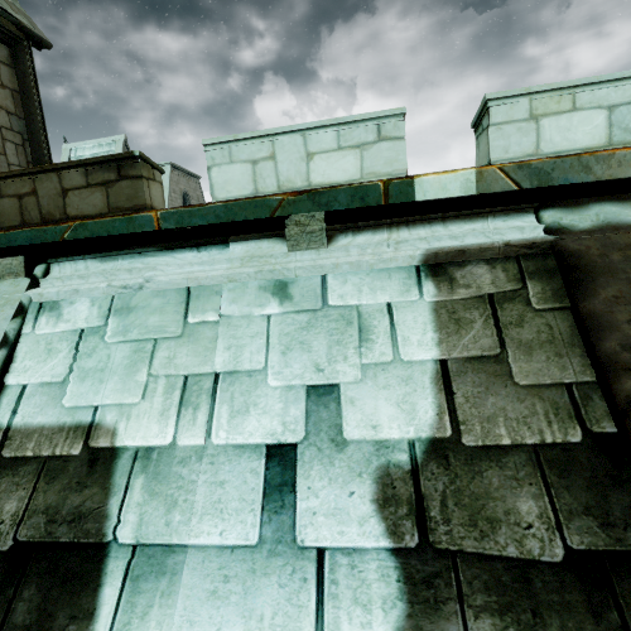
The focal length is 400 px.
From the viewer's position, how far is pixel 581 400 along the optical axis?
1.71 m

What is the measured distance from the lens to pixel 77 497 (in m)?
1.77

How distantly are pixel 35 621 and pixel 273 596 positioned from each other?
0.94 m

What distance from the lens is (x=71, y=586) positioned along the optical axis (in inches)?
61.5

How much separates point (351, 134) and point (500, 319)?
3798 millimetres

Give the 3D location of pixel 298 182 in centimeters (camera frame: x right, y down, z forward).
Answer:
(-23, -168, 512)

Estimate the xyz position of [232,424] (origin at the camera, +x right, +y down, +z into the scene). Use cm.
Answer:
(-39, 51, 186)

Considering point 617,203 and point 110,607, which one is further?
point 617,203

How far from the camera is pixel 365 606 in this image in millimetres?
1400

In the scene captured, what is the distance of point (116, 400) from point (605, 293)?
7.73ft

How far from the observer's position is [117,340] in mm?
2195

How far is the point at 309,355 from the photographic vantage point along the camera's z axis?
1.98 metres

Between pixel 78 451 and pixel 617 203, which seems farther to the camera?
pixel 617 203

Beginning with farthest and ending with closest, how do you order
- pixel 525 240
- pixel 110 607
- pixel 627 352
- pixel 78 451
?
1. pixel 525 240
2. pixel 78 451
3. pixel 627 352
4. pixel 110 607

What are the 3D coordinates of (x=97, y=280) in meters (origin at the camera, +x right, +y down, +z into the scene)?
(-1.34, -0.21, 2.44)

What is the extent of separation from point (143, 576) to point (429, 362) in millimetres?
1492

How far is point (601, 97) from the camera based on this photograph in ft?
15.2

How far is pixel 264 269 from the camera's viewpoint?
2231 millimetres

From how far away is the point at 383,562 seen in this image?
148cm

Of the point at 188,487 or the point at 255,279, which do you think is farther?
the point at 255,279

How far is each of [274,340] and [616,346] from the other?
148cm

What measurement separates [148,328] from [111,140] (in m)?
36.7

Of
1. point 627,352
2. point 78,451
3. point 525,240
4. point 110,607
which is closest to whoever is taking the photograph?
point 110,607
